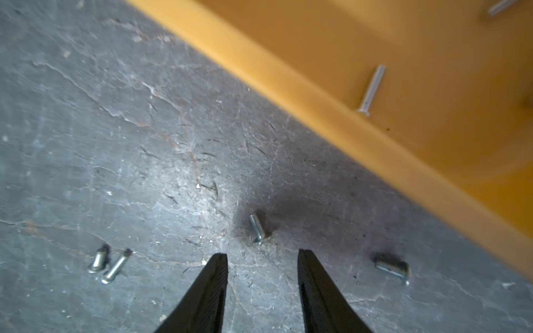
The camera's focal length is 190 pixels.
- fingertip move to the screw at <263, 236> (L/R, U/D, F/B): 0.0 cm right, then 0.1 cm up, then 1.8 cm forward
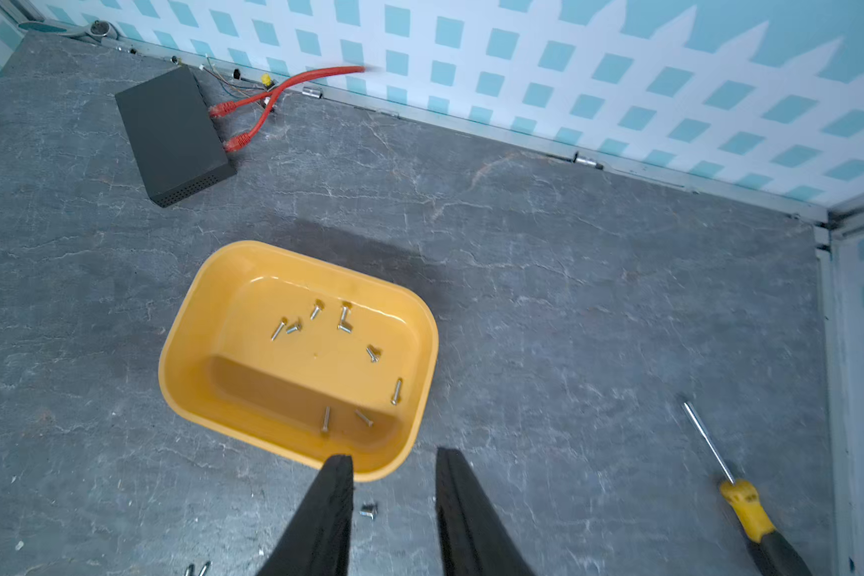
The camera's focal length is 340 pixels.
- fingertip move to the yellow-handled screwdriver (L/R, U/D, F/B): 34.3 cm right, then 25.0 cm down, then 10.5 cm forward
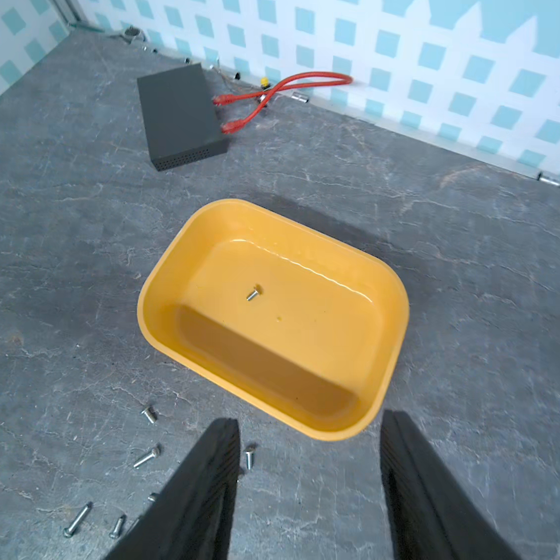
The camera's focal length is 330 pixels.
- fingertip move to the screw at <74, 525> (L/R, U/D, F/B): 21.1 cm left, then 24.8 cm down, then 10.0 cm forward
